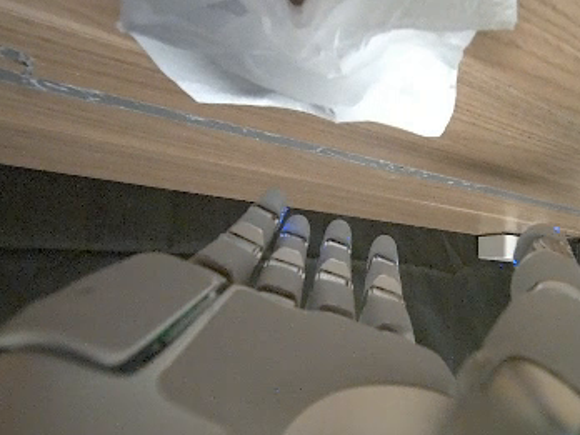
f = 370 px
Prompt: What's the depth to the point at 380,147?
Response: ~298 mm.

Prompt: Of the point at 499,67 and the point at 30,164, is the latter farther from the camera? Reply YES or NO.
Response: YES.

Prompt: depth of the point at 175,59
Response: ~185 mm.

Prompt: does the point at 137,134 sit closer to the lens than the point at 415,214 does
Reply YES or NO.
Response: YES.

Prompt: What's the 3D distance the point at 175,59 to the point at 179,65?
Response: ~6 mm.

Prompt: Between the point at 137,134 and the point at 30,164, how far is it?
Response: ~195 mm.

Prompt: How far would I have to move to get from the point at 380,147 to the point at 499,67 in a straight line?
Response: ~130 mm.

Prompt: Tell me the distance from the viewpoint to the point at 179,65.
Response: ~191 mm.

